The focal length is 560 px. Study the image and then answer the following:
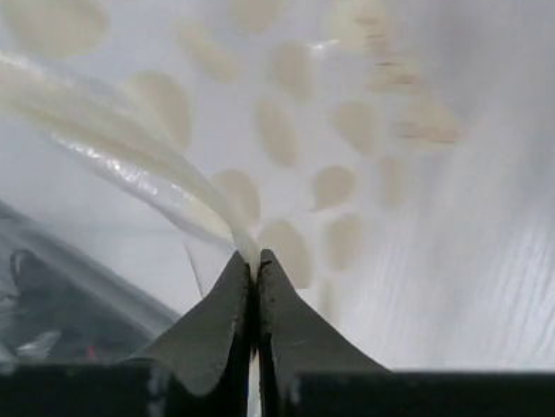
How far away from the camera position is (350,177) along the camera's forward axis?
349 millimetres

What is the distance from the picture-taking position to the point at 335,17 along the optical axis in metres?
0.346

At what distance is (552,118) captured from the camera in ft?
0.915

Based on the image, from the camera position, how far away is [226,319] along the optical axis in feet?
0.317

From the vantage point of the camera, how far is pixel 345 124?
0.348 m

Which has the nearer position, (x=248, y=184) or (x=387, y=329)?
(x=387, y=329)

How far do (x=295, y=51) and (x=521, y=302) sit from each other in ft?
0.675

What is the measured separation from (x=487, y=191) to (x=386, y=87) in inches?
3.31

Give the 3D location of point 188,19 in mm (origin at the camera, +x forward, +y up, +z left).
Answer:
(416, 145, 68)

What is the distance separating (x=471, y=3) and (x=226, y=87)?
176 mm

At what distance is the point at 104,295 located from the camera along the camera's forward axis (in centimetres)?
50.8

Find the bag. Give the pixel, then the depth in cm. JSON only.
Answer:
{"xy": [263, 7], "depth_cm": 37.7}

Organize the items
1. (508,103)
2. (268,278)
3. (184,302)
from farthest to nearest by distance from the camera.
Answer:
(184,302) > (508,103) > (268,278)

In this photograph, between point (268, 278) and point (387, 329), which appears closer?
point (268, 278)

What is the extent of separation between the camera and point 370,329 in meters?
0.348

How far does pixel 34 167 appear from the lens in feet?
1.931

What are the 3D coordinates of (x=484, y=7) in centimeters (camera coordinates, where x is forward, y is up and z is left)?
(29.4, 10.6, -10.8)

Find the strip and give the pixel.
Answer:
(100,135)

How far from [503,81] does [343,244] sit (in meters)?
0.132
